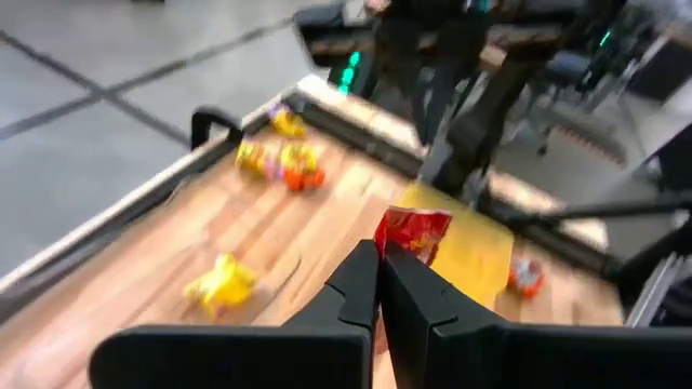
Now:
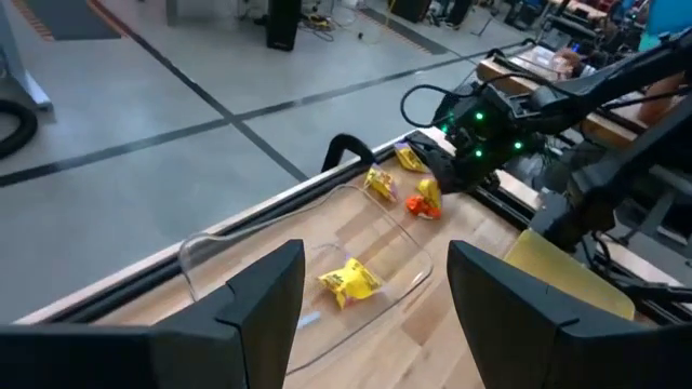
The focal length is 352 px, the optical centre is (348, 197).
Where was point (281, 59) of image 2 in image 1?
[154, 15]
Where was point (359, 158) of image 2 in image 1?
[227, 132]
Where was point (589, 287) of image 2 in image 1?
[473, 231]
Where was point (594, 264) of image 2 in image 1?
[480, 202]
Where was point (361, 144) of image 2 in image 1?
[226, 117]
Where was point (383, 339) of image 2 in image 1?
hidden
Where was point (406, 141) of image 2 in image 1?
[282, 102]
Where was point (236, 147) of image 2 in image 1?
[114, 127]
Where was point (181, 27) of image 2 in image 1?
out of view
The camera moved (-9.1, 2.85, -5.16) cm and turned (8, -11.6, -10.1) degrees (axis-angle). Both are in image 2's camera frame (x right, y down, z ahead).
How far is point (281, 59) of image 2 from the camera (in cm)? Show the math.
Match in image 1: (154, 15)
Lens distortion: small
Without the rotation = (154, 15) rotated by (-8, 11.6, 10.1) degrees = (272, 63)
Parallax in x = 272 - 281 = -9 px, too small to triangulate
Depth ≈ 315.5 cm
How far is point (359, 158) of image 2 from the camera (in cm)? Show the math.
Match in image 1: (227, 132)
Lens distortion: small
Without the rotation = (227, 132) rotated by (-8, 11.6, 10.1) degrees = (312, 171)
Parallax in x = 312 - 359 = -47 px
Pixels from centre = 312 - 348 = -36 px
Depth = (focal length * move right - pixels from centre * move ahead) / parallax = (352 * (-9.1) - (-36) * (-5.16)) / (-47) = (-3203.2 - 185.76) / (-47) = -3388.96 / (-47) = 72.1 cm
